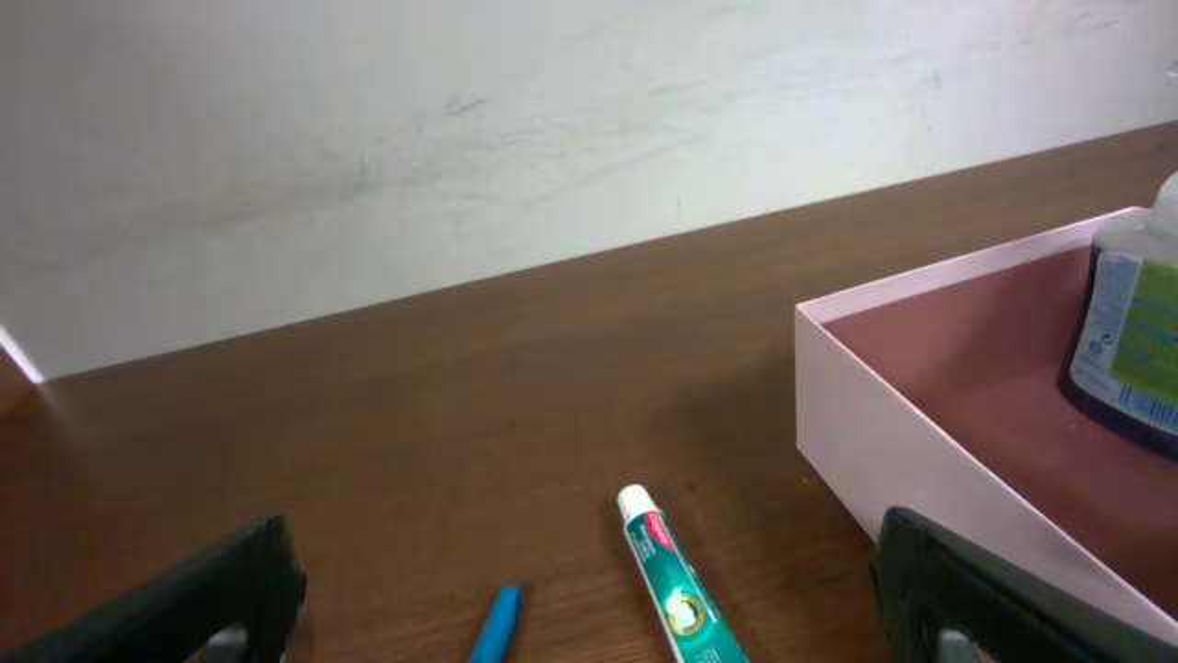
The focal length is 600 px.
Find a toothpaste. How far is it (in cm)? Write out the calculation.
Location: (696, 632)
Opposite edges: (652, 595), (693, 570)
Span in pixels = sqrt((693 - 652)^2 + (595 - 570)^2) = 48 px
Physical span ≈ 2.0 cm
Distance = focal length * physical span / span in pixels = 600 * 2.0 / 48 = 25.0 cm
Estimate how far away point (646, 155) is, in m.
0.572
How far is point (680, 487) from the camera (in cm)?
32.7
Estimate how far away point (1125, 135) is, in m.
0.620
